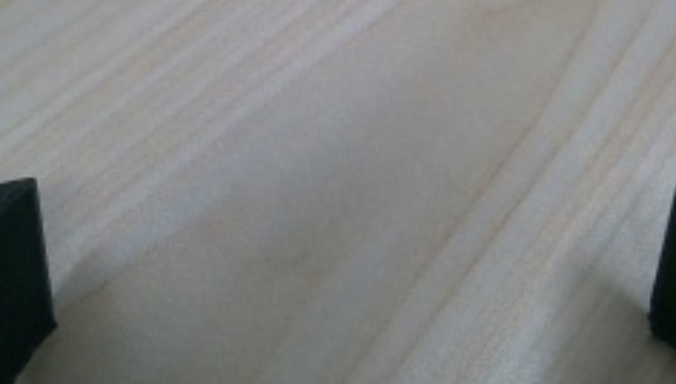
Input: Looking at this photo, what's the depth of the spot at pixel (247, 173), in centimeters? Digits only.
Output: 10.7
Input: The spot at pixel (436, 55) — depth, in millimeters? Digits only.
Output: 120
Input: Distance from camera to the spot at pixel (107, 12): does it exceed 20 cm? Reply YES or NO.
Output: NO
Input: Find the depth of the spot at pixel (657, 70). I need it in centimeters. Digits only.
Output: 12.1
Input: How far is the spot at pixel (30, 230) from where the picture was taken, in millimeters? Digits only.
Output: 77
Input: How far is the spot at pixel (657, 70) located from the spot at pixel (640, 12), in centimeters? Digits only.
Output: 1.4
